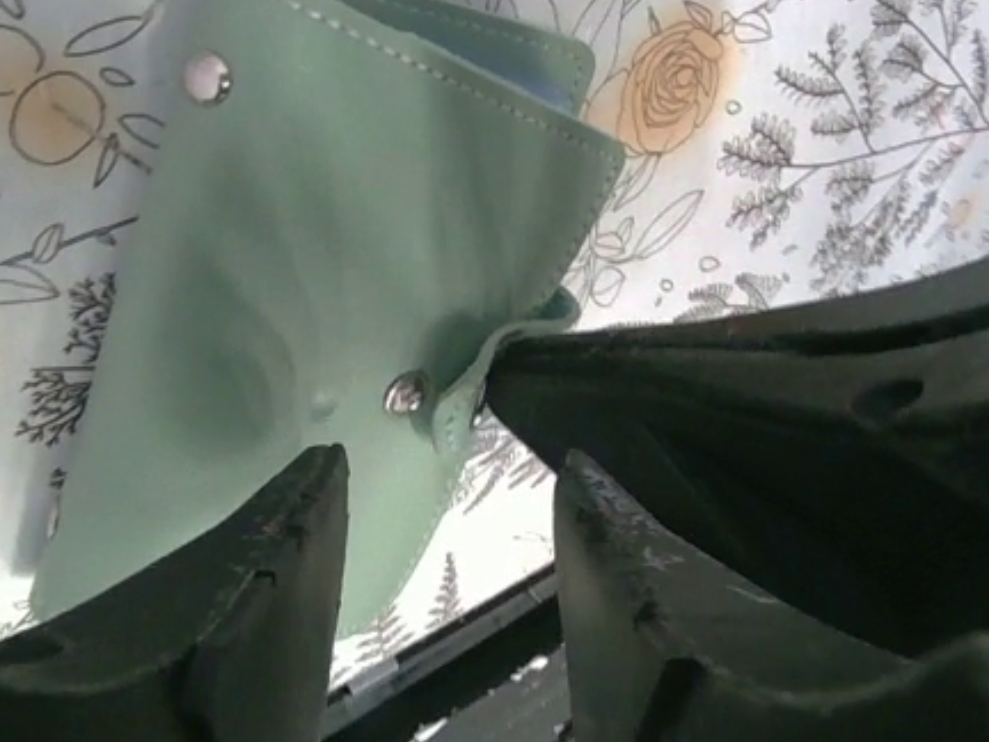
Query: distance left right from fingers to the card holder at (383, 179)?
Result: The arm's lateral step to align the jaws with the card holder is 0.009 m left.
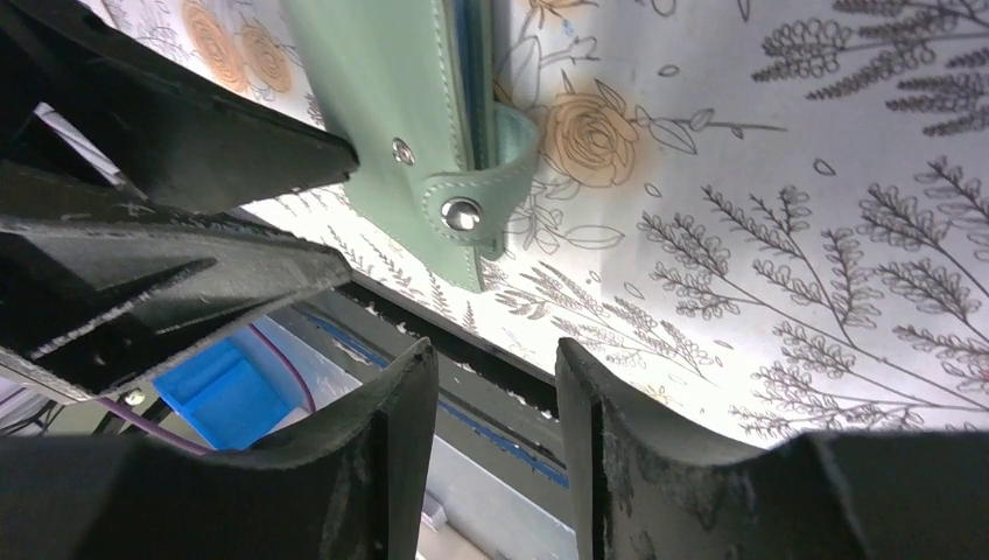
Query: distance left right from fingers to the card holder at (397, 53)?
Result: The arm's lateral step to align the jaws with the card holder at (397, 53) is 0.025 m left.
